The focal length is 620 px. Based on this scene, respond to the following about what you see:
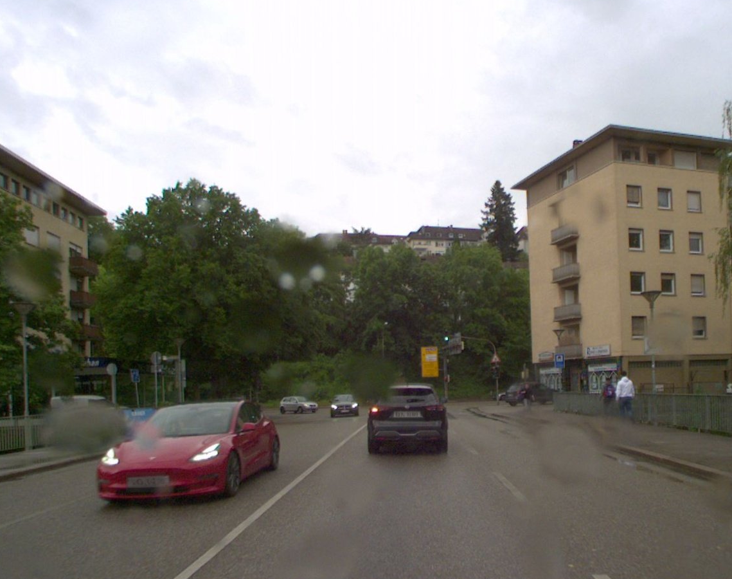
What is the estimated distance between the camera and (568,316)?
43.9m

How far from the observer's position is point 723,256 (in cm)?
3510

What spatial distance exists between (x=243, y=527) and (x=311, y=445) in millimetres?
9587

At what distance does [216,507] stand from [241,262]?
32864 millimetres

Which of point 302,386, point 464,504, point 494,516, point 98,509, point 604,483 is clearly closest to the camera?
point 494,516

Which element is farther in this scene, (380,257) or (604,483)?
(380,257)

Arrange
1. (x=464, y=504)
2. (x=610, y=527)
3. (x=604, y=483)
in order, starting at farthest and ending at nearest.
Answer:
(x=604, y=483)
(x=464, y=504)
(x=610, y=527)

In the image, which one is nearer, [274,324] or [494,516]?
[494,516]

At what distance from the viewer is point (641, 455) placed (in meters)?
12.2

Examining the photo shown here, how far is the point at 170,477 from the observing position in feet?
28.3

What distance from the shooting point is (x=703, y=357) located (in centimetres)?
4080

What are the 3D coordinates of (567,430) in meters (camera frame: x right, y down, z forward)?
(6.11, 4.18, 17.99)

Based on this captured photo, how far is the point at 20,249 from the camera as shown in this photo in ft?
102

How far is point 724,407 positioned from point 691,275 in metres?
30.0

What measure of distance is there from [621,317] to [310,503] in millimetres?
35978

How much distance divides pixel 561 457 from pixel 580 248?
114 ft

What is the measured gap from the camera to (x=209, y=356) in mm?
42272

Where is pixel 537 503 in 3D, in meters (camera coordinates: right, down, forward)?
(2.13, 2.60, 7.30)

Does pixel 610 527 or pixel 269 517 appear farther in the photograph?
pixel 269 517

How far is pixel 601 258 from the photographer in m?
41.7

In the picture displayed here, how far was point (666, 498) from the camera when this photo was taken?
749 centimetres

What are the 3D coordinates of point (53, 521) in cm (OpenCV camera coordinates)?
(-386, 285, 766)

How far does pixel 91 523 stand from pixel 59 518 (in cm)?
79
